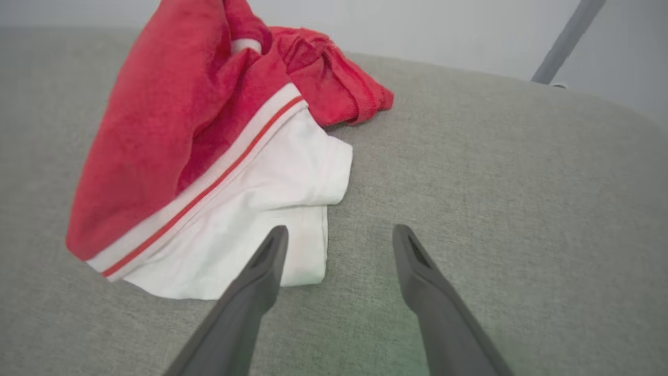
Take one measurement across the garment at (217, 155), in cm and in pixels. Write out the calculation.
Real size ≈ 13.2 cm
Opposite edges: (105, 112), (335, 202)
Apparent size = sqrt((335 - 105)^2 + (202 - 112)^2) = 247 px
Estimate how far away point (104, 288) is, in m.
0.15
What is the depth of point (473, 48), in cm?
42.1
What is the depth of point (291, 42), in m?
0.19
